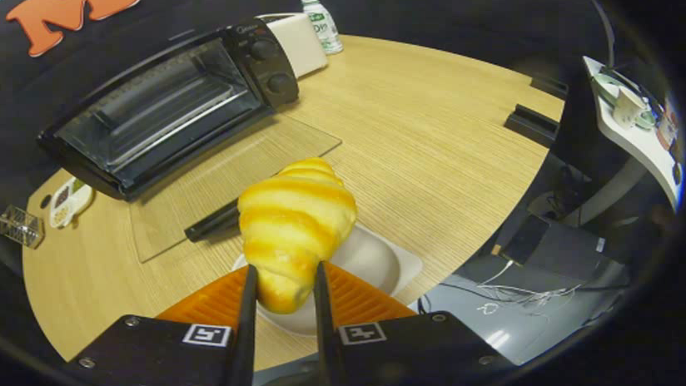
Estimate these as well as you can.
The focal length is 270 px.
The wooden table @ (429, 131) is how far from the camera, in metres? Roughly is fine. Approx. 0.34 metres.
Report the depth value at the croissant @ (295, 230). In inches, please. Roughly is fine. Approx. 5 inches.
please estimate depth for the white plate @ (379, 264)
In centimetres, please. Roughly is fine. Approx. 23 centimetres.
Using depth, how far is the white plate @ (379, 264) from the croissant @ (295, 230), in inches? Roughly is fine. Approx. 5 inches.
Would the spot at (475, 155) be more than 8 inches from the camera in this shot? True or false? True.
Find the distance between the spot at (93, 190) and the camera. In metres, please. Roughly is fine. Approx. 0.37 metres.
